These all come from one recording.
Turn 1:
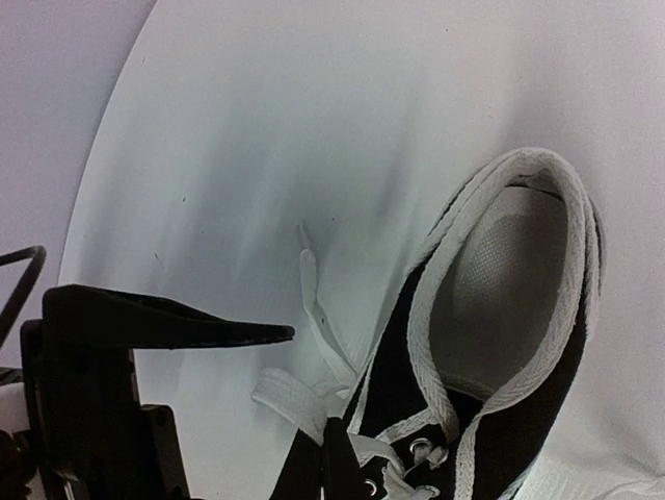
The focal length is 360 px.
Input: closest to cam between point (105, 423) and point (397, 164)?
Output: Point (105, 423).
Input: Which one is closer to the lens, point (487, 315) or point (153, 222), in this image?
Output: Point (487, 315).
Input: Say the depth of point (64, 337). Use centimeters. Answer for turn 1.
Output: 9.7 cm.
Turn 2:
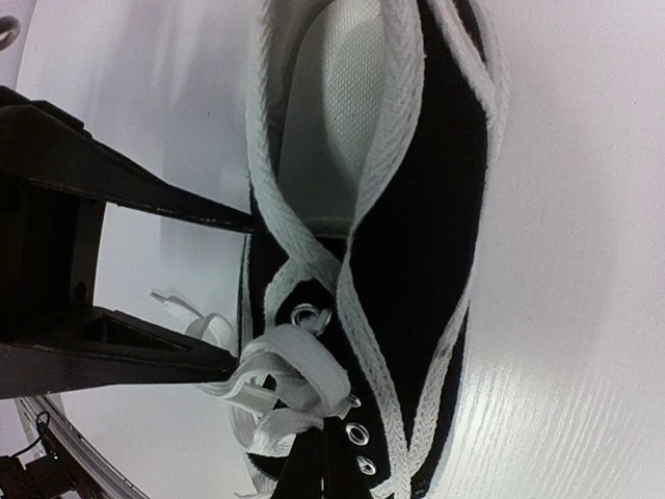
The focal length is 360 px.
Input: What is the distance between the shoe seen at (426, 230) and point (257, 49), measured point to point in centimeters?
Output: 5.7 cm.
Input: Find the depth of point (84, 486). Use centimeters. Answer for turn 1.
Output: 9.2 cm.
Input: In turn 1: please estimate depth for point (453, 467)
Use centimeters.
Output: 9.4 cm.
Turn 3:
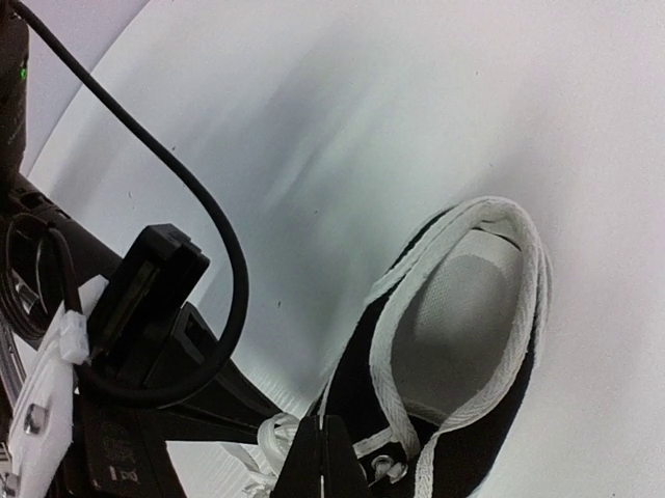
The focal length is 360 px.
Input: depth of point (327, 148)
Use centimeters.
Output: 22.7 cm.
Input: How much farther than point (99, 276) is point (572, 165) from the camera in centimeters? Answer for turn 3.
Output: 5.1 cm.
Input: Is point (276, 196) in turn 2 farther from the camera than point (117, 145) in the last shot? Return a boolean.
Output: False
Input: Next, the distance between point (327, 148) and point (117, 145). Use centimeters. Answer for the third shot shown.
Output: 25.3 cm.
